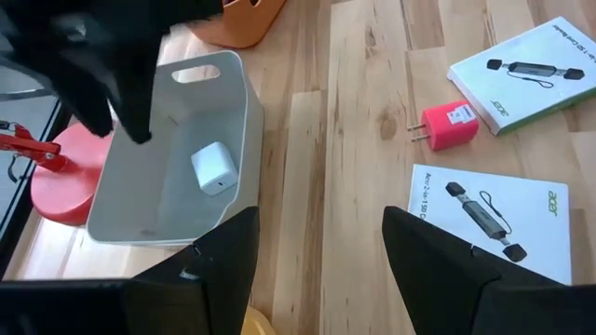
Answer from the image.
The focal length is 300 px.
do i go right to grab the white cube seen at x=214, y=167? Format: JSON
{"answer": false}
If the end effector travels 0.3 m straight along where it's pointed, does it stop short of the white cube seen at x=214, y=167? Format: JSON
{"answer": false}
